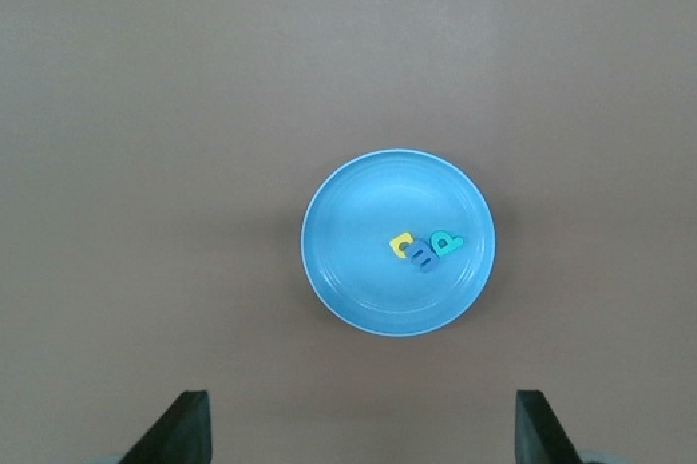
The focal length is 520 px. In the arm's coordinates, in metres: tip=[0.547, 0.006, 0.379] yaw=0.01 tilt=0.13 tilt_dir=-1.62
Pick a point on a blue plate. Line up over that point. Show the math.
Blue plate: pixel (391, 193)
Going straight down, the gripper lands at: (390, 187)
Gap right in the picture: about 0.001 m
Gap up in the picture: about -0.006 m
Picture right, in the arm's axes = (cos(yaw), sin(yaw)) = (cos(0.01), sin(0.01)) = (1.000, 0.010)
Picture up, in the arm's axes = (-sin(yaw), cos(yaw)) = (-0.010, 1.000)
Move = gap right * picture right + gap up * picture up = 0.001 * (1.000, 0.010) + (-0.006) * (-0.010, 1.000) = (0.001, -0.006) m
Goal = tip + move = (0.547, 0.006) + (0.001, -0.006) = (0.548, 0.000) m
Distance to move = sqrt(0.001^2 + (-0.006)^2) = 0.006 m
Lined up before moving (within 0.02 m)? 0.006 < 0.02, so yes
